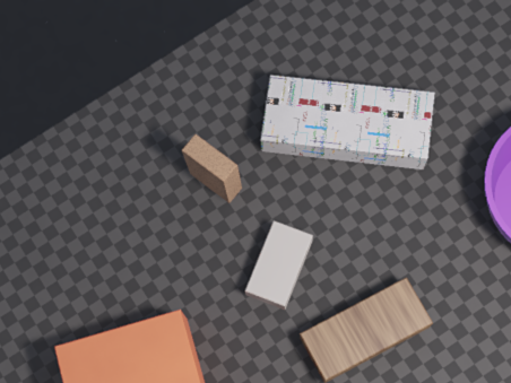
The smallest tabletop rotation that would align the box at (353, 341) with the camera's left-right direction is 28°.
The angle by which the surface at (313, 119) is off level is 0°.
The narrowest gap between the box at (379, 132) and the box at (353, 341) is 0.100 m.
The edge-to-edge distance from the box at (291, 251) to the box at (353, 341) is 0.026 m.
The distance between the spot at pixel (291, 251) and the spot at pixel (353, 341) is 0.090 m.
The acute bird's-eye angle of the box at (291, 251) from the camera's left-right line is 68°.
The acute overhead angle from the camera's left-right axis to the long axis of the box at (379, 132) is 8°.
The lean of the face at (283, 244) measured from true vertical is 90°.
